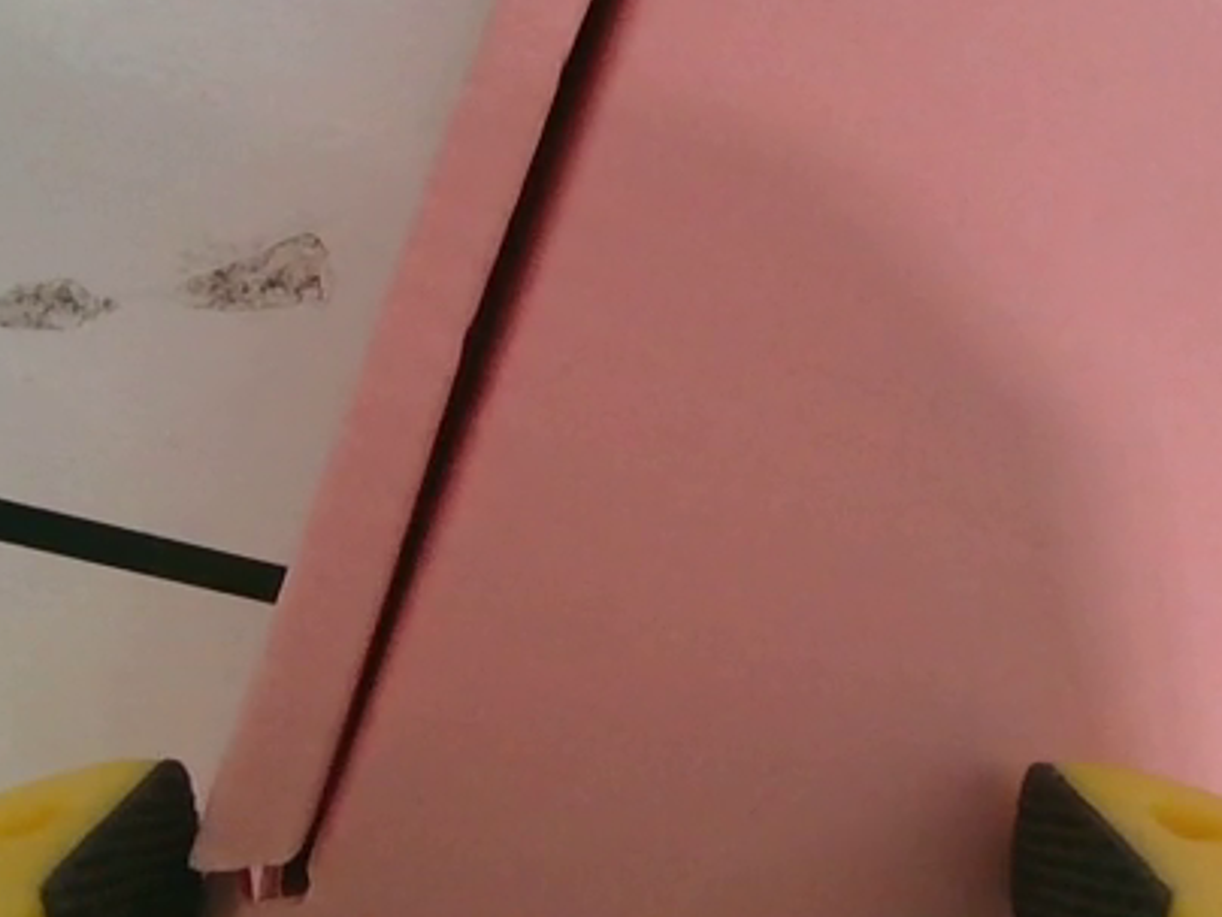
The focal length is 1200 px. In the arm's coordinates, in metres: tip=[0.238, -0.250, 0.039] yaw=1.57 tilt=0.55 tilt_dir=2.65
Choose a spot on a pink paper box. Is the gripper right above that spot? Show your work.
Pink paper box: pixel (999, 346)
Spot straight below the gripper: (605, 818)
Gap right in the picture ≈ 0.030 m
Gap up in the picture ≈ 0.037 m
Picture right, in the arm's axes = (cos(yaw), sin(yaw)) = (cos(1.57), sin(1.57)) = (0.001, 1.000)
Picture up, in the arm's axes = (-sin(yaw), cos(yaw)) = (-1.000, 0.001)
Move = gap right × picture right + gap up × picture up = 0.030 × (0.001, 1.000) + 0.037 × (-1.000, 0.001) = (-0.037, 0.030) m
Target = tip + move = (0.238, -0.250) + (-0.037, 0.030) = (0.201, -0.220) m
Distance to move = √((-0.037)² + 0.030²) = 0.048 m
Lined up (within 0.02 m)? 0.048 ≥ 0.02, so no
